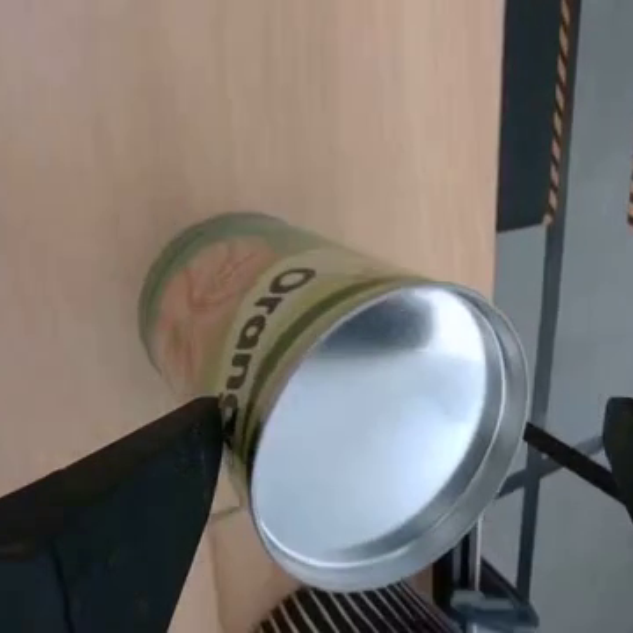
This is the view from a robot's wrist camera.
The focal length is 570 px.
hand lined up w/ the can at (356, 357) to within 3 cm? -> yes
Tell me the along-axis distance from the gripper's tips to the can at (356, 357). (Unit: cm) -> 1.0 cm
